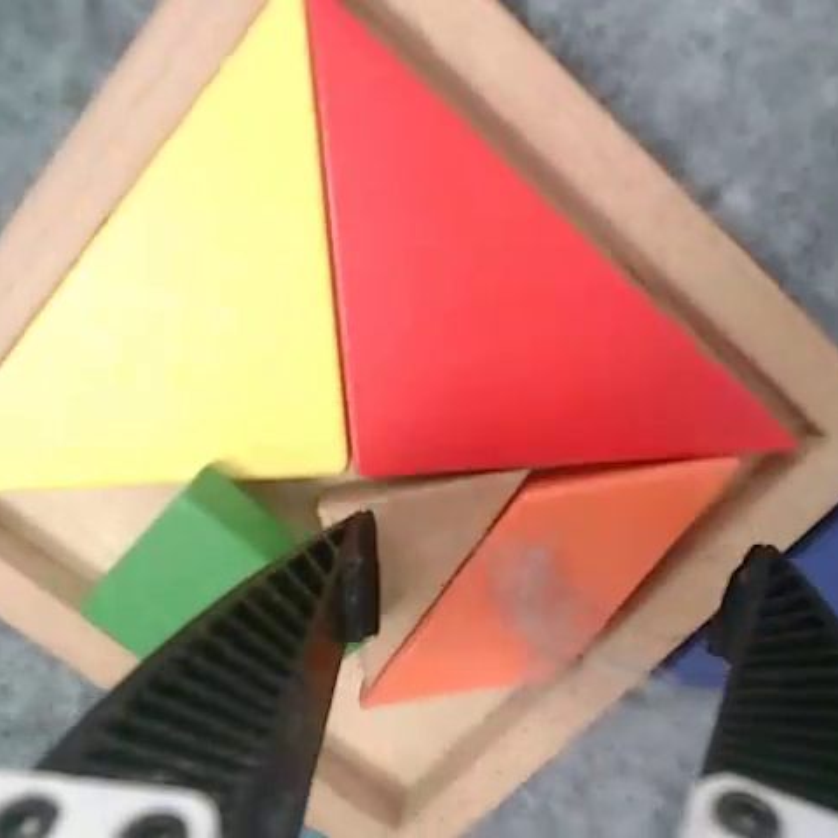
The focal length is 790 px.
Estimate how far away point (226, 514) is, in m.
0.12
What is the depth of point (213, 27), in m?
0.10
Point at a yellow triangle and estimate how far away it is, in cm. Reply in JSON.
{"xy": [180, 353], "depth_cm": 11.7}
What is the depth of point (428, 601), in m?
0.13
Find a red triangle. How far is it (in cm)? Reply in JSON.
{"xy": [503, 348], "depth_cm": 11.6}
